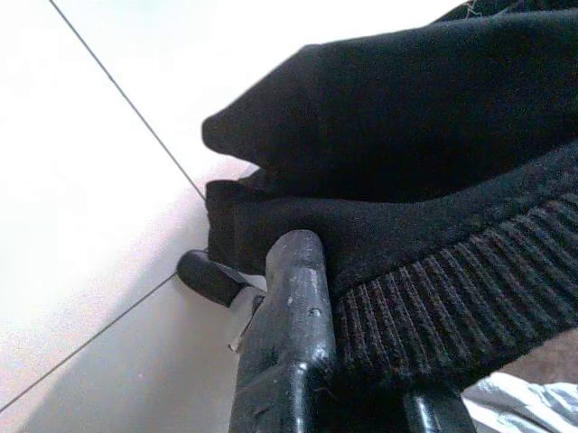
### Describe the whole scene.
A gripper finger is pressed up against a bunched piece of clothing in the middle of the view. Behind it is a pale tiled surface with thin dark joints, and some whitish, wrinkled material shows at the lower right.

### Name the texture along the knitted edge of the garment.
Ribbed, with parallel ridges

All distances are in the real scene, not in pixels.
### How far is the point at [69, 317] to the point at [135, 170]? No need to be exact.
Roughly 25 centimeters.

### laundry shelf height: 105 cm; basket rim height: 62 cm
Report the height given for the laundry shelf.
The laundry shelf height is 105 cm.

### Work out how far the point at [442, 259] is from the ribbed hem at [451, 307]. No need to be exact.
Roughly 1 centimeter.

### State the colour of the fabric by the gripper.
The fabric is black.

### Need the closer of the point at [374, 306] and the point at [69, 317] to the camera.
The point at [374, 306].

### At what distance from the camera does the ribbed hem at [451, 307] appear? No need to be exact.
Roughly 6 centimeters.

